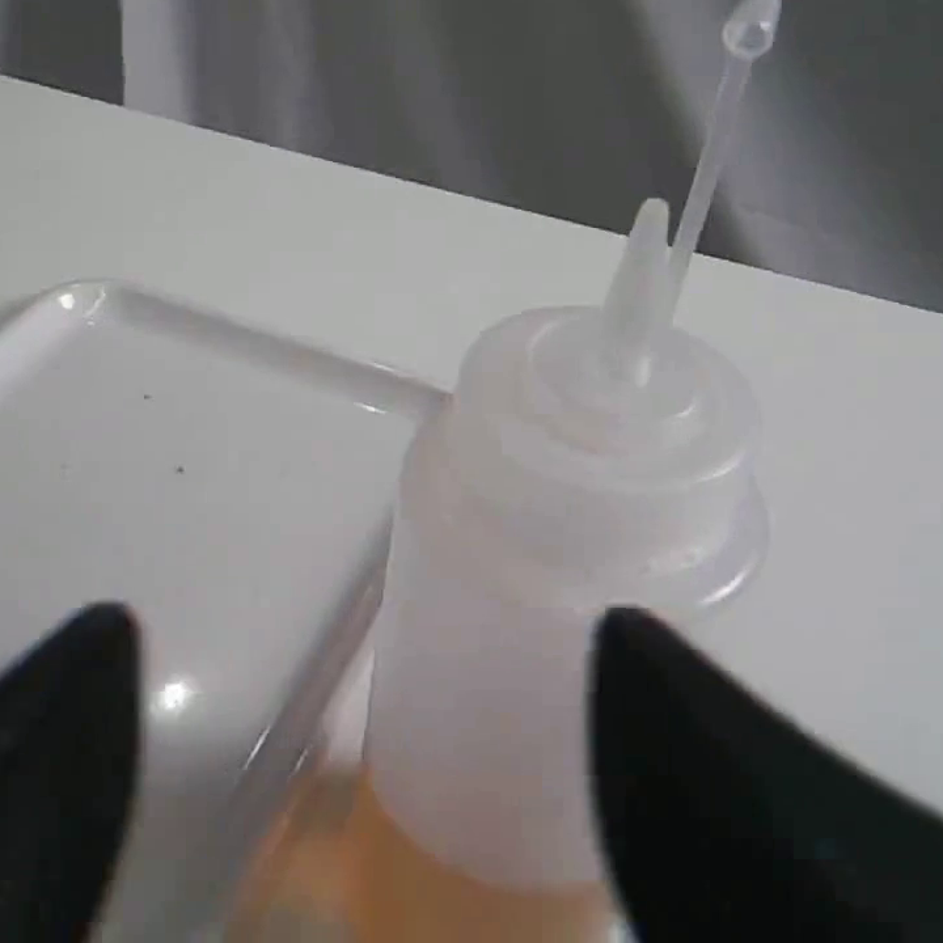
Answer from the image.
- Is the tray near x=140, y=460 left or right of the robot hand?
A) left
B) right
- A
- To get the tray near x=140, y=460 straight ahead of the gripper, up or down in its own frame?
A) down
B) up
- A
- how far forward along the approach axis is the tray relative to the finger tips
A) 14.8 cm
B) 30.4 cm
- B
